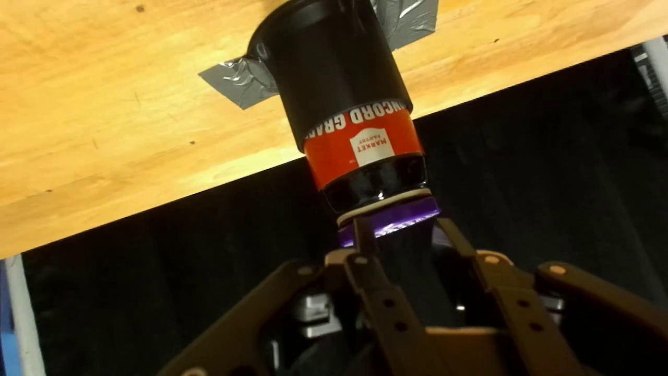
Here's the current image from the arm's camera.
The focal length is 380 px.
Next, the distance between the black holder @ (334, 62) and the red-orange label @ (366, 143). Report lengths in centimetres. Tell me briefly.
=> Somewhere around 5.0 centimeters.
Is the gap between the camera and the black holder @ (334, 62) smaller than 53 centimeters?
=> Yes.
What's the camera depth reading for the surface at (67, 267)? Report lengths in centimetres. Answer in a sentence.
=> The camera is 81.3 centimeters from the surface at (67, 267).
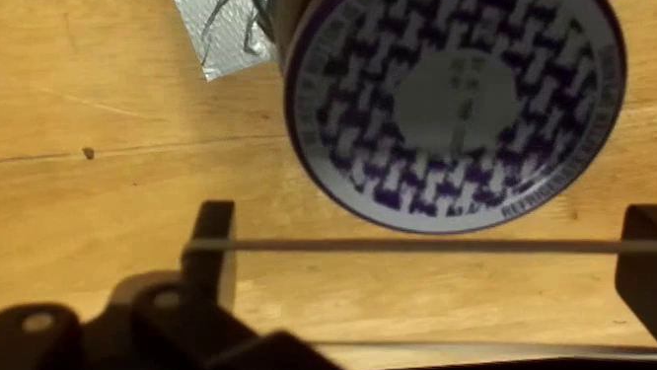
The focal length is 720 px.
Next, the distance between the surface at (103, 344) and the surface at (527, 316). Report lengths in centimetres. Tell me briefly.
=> Somewhere around 28.0 centimeters.
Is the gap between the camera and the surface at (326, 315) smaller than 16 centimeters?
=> No.
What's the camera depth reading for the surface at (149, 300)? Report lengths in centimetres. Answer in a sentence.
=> The camera is 11.5 centimeters from the surface at (149, 300).
